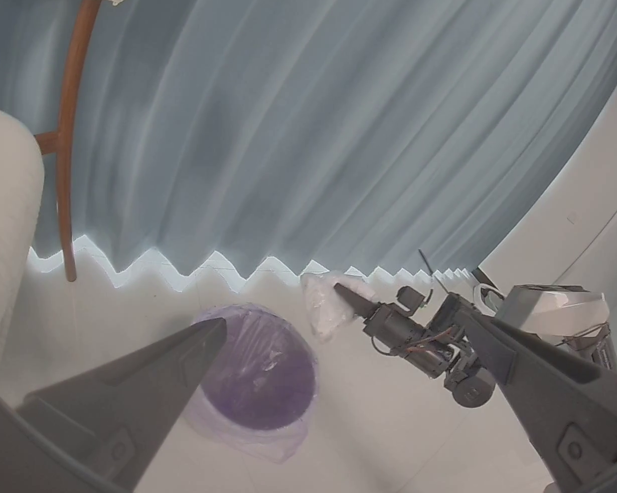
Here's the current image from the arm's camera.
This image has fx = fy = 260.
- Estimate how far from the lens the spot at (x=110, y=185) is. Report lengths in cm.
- 48.0 cm
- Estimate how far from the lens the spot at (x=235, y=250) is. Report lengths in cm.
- 80.6 cm
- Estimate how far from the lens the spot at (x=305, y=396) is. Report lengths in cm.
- 45.0 cm
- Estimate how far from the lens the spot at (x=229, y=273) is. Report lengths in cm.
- 85.7 cm
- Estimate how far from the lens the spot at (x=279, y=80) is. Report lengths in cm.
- 38.6 cm
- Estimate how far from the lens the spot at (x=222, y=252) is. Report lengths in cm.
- 82.8 cm
